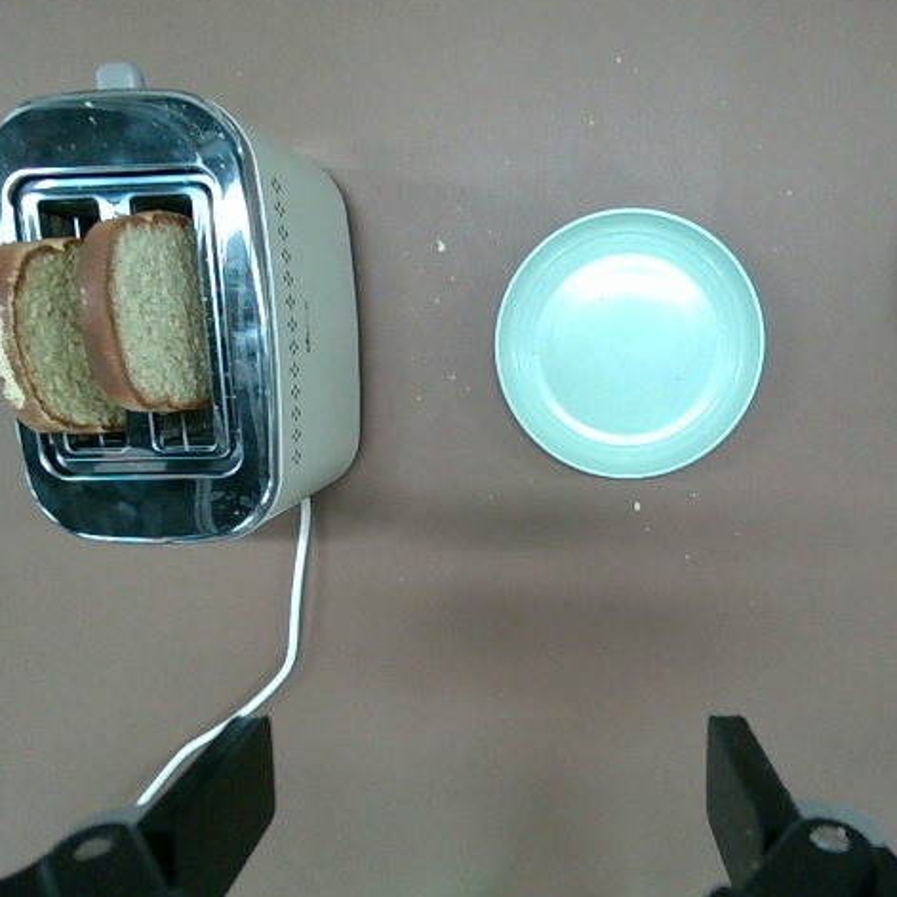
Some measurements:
Would the gripper have to move left or right to meet the bread slice at (31, 296)? Answer in a sentence.

To line up with the bread slice at (31, 296), the gripper must shift left.

What's the distance from my viewpoint to the plate at (629, 328)? Answer in a sentence.

The distance between the lens and the plate at (629, 328) is 56.3 cm.

For a student exercise: find the displacement, in the gripper frame, from the fingertips to the toaster. Answer in a sentence.

Relative to the jaws and in their own frame, the toaster is 23.6 cm left, 19.8 cm up and 24.4 cm forward.

Estimate the sideways and vertical offset of the plate at (629, 328) from the gripper's line of sight. Answer in a sentence.

The in-plane displacement between the gripper axis and the plate at (629, 328) amounts to 7.8 cm right and 12.1 cm up.

wrist camera: gripper needs up or down to point at the bread slice at (31, 296)? Answer in a sentence.

To line up on the bread slice at (31, 296), the camera view shows the gripper should go up.

